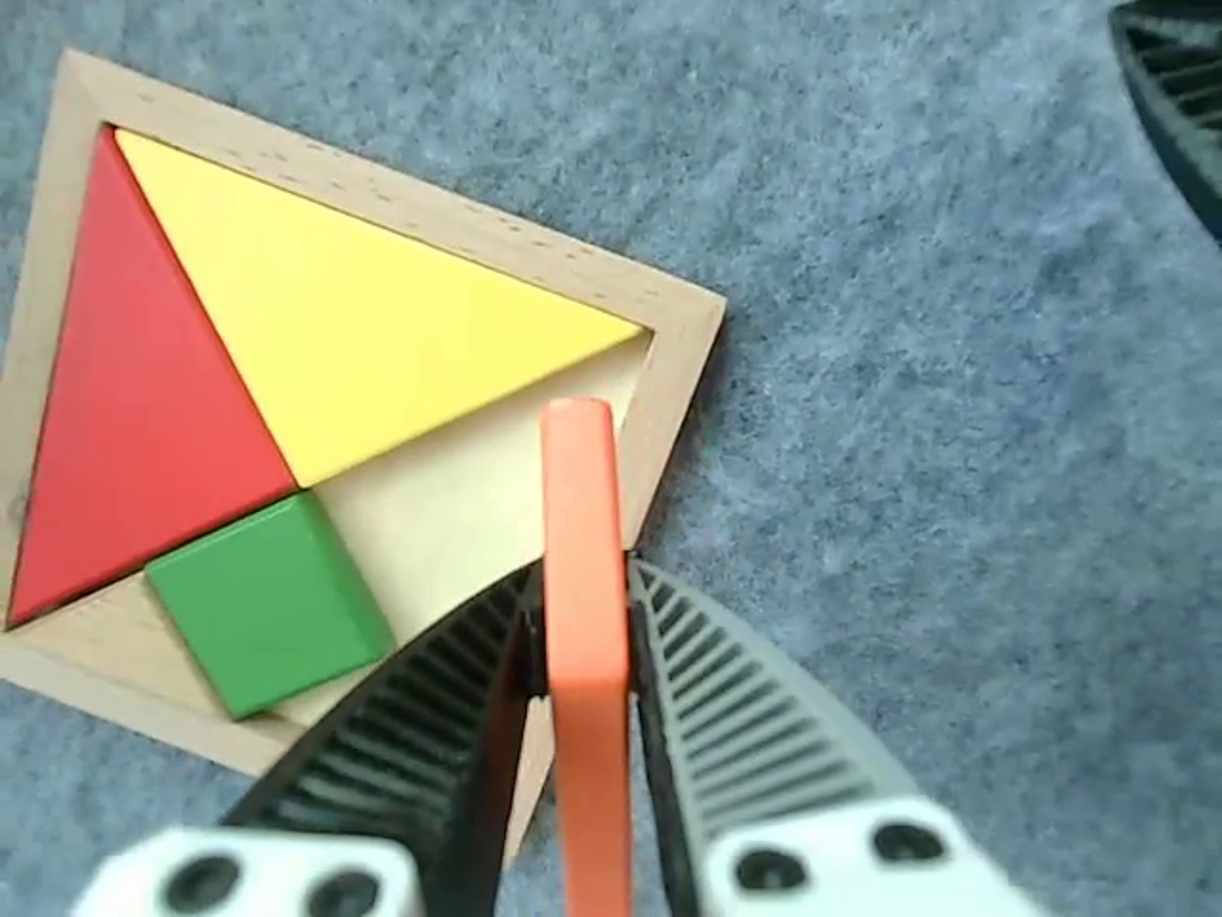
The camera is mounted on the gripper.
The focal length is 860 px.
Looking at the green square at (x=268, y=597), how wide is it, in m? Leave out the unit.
0.04

